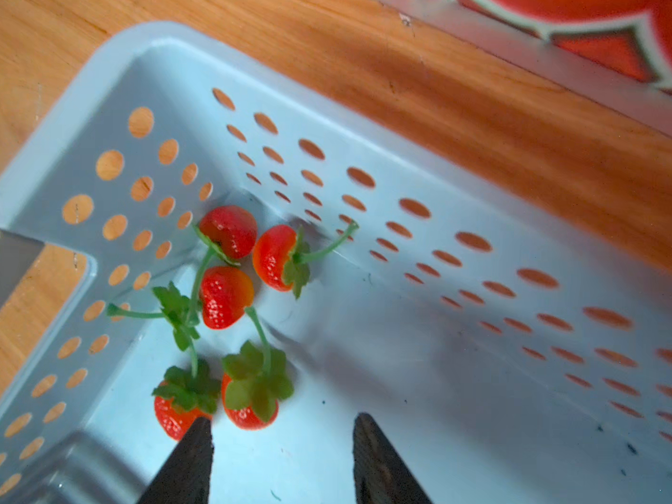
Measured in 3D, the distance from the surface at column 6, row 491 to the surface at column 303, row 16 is 254 mm.
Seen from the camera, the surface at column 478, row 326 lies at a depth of 134 mm.
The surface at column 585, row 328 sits 89 mm from the camera.
